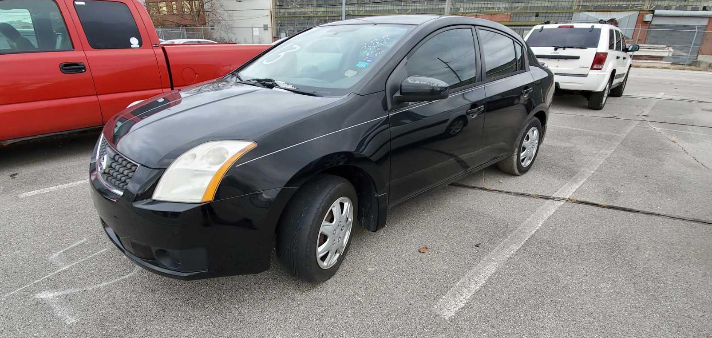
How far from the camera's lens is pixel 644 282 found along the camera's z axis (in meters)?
2.66

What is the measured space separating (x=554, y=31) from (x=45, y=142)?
9816 millimetres

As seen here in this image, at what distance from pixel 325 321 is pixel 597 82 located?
8.32m

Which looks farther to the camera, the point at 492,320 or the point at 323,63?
the point at 323,63

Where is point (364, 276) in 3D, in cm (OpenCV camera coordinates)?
(5, 71, 261)

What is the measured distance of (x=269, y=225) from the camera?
2.07 m

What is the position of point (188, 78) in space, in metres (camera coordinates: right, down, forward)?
(-2.23, -1.19, 5.16)

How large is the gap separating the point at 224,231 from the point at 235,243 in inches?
3.9

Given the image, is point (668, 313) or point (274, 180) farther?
point (668, 313)

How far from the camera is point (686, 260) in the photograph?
2.96 m

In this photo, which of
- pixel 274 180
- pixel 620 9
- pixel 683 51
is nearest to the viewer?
pixel 274 180

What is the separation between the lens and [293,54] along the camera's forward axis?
3273mm

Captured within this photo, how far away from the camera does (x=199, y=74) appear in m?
5.24

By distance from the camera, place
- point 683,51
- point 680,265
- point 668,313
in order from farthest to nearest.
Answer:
point 683,51, point 680,265, point 668,313

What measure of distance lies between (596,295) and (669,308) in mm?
371

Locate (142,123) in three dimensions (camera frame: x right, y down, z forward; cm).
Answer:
(-127, -27, 228)

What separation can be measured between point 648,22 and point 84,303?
60.7 m

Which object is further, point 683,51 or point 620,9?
point 620,9

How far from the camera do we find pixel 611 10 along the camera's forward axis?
54213mm

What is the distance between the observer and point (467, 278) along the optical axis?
104 inches

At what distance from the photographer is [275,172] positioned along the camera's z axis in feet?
6.60

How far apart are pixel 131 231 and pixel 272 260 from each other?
3.32 feet

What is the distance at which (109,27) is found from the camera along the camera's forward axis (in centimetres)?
451
